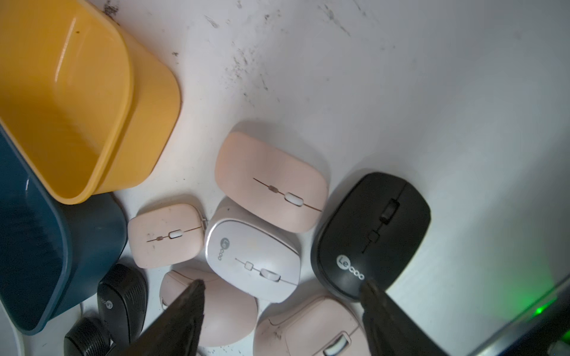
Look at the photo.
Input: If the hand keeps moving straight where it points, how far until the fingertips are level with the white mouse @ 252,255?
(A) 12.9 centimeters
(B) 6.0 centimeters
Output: (B) 6.0 centimeters
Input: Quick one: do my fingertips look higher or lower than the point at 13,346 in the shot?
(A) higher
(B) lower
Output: (A) higher
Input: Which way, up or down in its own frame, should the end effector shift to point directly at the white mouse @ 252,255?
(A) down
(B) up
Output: (A) down
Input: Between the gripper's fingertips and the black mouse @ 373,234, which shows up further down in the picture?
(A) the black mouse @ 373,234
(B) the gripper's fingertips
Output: (B) the gripper's fingertips
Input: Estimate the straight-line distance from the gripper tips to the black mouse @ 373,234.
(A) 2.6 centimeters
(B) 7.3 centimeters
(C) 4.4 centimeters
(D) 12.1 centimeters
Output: (B) 7.3 centimeters
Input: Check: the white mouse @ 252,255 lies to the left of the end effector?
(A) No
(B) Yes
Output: (B) Yes
